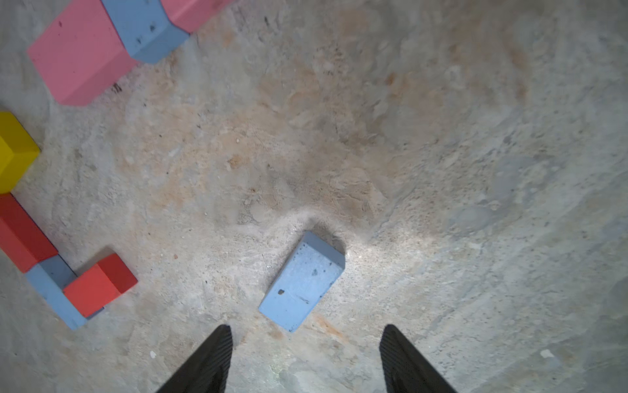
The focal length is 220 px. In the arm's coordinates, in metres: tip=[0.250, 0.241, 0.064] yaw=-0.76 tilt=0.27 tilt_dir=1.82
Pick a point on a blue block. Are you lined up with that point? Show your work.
Blue block: at (312, 269)
Where the gripper would land: (321, 278)
Gap right in the image ≈ -0.005 m
Gap up in the image ≈ 0.005 m
Image right, in the arm's axes = (cos(yaw), sin(yaw)) = (cos(-0.76), sin(-0.76)) = (0.725, -0.689)
Image up, in the arm's axes = (-sin(yaw), cos(yaw)) = (0.689, 0.725)
Move = gap right * image right + gap up * image up = -0.005 * (0.725, -0.689) + 0.005 * (0.689, 0.725) = (0.000, 0.007) m
Target = tip + move = (0.250, 0.241) + (0.000, 0.007) = (0.250, 0.248) m
Length of the move = sqrt(0.000^2 + 0.007^2) = 0.007 m
Lined up (within 0.02 m)? 0.007 < 0.02, so yes
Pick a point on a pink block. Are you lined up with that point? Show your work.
Pink block: at (79, 56)
Where the gripper would land: (321, 278)
Gap right in the image ≈ -0.132 m
Gap up in the image ≈ 0.112 m
Image right, in the arm's axes = (cos(yaw), sin(yaw)) = (cos(-0.76), sin(-0.76)) = (0.725, -0.689)
Image up, in the arm's axes = (-sin(yaw), cos(yaw)) = (0.689, 0.725)
Move = gap right * image right + gap up * image up = -0.132 * (0.725, -0.689) + 0.112 * (0.689, 0.725) = (-0.019, 0.172) m
Target = tip + move = (0.250, 0.241) + (-0.019, 0.172) = (0.231, 0.413) m
Length of the move = sqrt((-0.019)^2 + 0.172^2) = 0.173 m
Lined up (within 0.02 m)? 0.173 >= 0.02, so no
